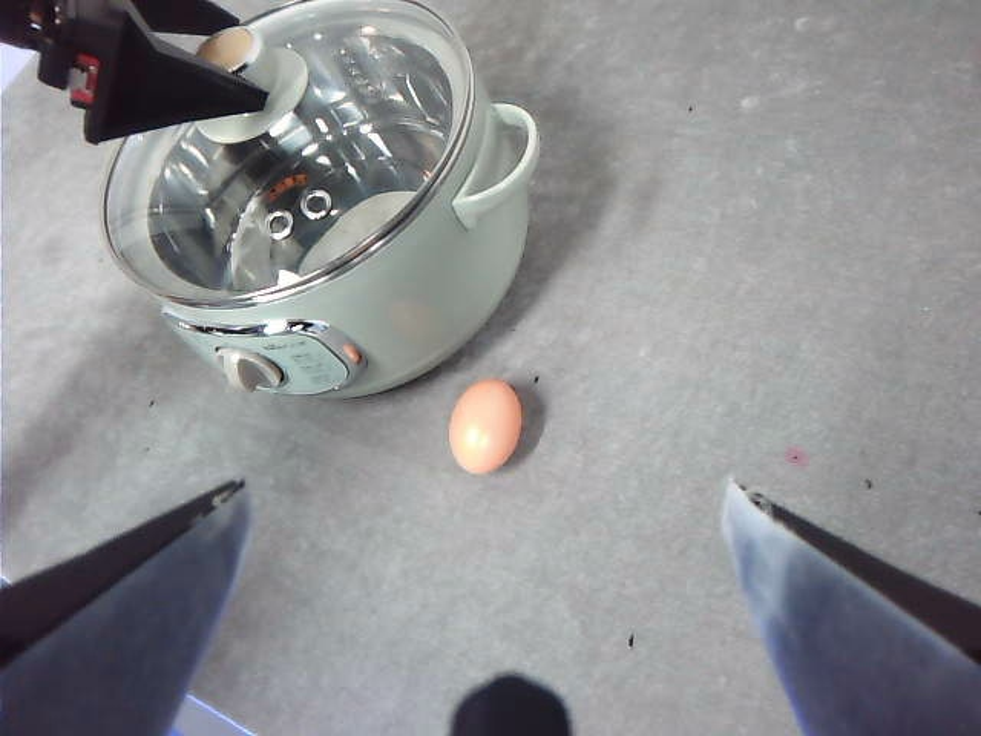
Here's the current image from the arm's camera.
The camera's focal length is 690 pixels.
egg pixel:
[486, 428]
